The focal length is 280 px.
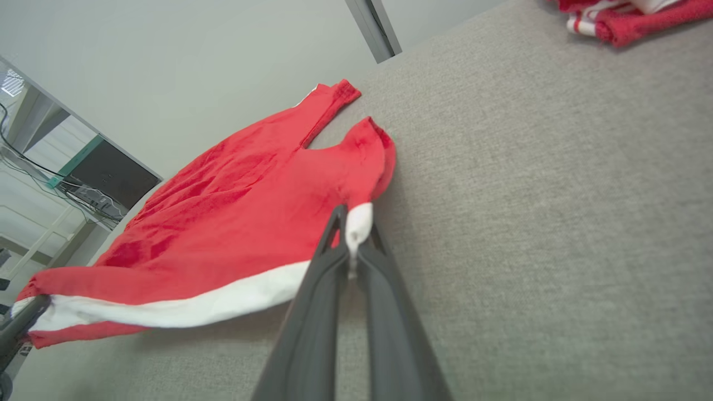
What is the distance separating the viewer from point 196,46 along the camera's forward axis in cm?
66.3

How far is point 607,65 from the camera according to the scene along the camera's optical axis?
15.6 cm

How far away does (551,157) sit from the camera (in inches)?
5.45

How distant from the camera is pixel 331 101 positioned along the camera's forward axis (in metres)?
0.297

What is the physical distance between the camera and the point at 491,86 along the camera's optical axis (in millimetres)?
197

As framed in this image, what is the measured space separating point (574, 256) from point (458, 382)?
0.225ft

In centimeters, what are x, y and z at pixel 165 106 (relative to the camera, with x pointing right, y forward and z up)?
(-57.4, 81.5, 27.2)

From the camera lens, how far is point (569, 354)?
92 mm

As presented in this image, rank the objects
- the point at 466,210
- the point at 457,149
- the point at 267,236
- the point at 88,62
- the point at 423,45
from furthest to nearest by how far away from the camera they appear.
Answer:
1. the point at 88,62
2. the point at 423,45
3. the point at 267,236
4. the point at 457,149
5. the point at 466,210

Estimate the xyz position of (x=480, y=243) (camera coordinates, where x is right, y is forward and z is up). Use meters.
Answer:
(0.060, 0.131, -0.022)

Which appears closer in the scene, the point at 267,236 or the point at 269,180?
the point at 267,236

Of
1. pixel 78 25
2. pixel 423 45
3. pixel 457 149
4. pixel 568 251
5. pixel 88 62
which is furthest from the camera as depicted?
pixel 88 62

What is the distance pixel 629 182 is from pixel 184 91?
3.069ft

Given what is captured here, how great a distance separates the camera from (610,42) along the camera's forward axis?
163 millimetres

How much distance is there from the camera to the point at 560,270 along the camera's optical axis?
0.354ft

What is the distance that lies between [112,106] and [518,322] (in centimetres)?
116.3

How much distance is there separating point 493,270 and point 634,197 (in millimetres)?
65

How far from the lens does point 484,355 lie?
0.343ft

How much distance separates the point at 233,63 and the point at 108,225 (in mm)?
1733

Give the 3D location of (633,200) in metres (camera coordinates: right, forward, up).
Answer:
(0.115, 0.109, -0.002)

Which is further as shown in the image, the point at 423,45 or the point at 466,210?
the point at 423,45

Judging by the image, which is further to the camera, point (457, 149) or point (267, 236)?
point (267, 236)

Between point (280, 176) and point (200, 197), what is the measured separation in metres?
0.094
